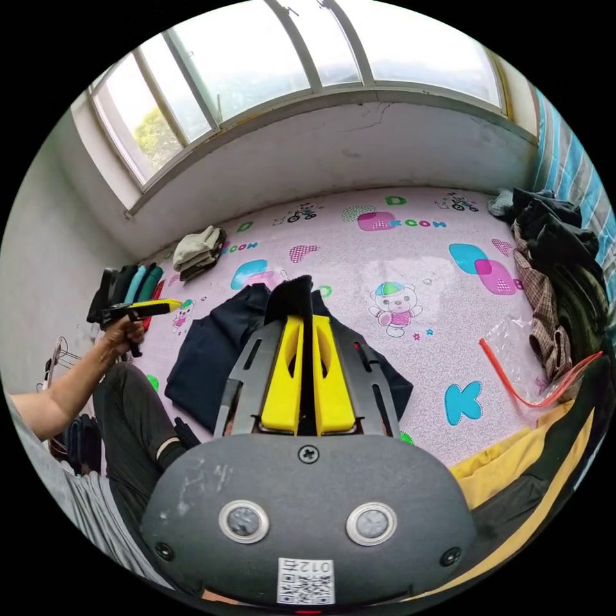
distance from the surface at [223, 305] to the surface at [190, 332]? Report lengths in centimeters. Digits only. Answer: 16.3
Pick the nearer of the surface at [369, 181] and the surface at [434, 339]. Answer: surface at [434, 339]
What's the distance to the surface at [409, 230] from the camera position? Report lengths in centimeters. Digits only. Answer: 54.6
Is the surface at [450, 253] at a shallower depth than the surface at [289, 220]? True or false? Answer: true
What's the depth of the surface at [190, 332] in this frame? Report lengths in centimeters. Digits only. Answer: 54.3
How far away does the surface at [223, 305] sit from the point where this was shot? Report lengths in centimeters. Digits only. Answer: 54.8
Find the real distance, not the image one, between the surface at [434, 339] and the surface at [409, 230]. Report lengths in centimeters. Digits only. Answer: 41.0
